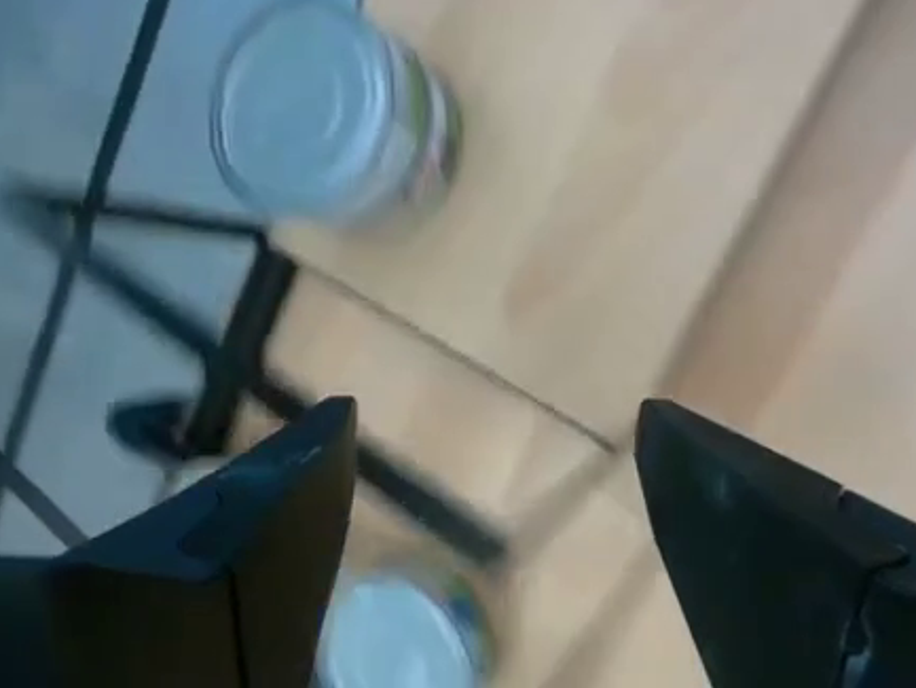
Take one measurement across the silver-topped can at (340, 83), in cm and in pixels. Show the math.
True size ≈ 7.6 cm
Endpoints: (321, 221), (352, 5)
Apparent size = sqrt((352 - 321)^2 + (221 - 5)^2) = 218 px
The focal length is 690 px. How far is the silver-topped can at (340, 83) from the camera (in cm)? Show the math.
Depth = focal length * true size / apparent size = 690 * 7.6 / 218 = 24.1 cm
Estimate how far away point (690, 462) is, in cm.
8.8
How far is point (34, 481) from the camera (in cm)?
163.7
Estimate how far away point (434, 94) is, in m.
0.264
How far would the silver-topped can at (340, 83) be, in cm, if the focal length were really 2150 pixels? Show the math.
Depth = focal length * true size / apparent size = 2150 * 7.6 / 218 = 75.0 cm
